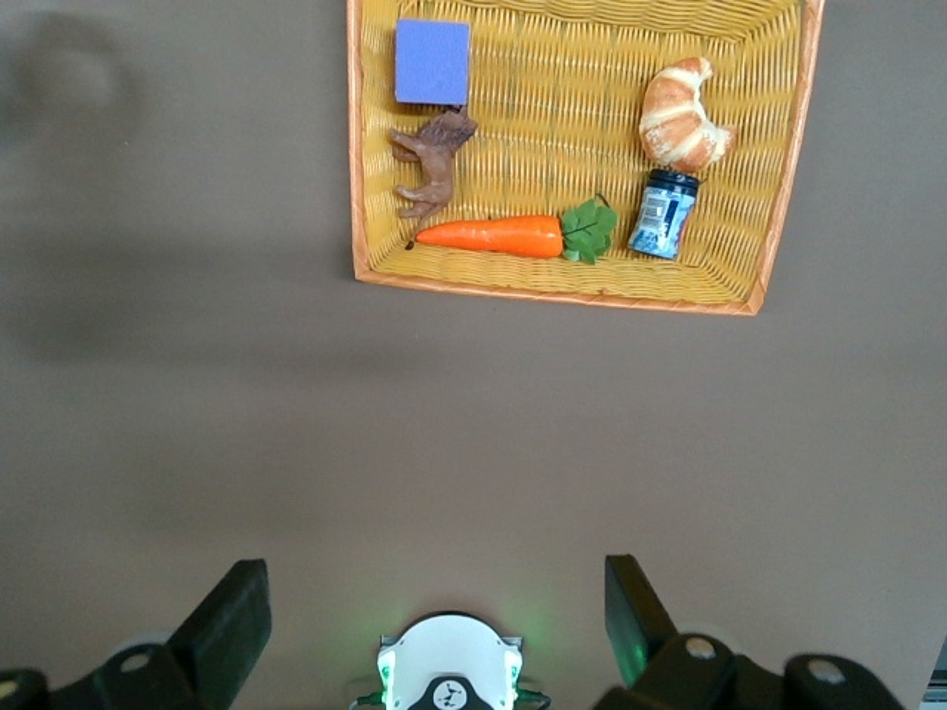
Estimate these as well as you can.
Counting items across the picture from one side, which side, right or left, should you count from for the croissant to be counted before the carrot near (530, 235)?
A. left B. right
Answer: B
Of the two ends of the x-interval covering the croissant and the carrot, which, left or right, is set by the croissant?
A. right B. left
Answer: A
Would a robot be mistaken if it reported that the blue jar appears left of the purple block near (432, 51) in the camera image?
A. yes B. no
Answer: A
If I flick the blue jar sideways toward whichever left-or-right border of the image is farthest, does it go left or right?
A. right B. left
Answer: B
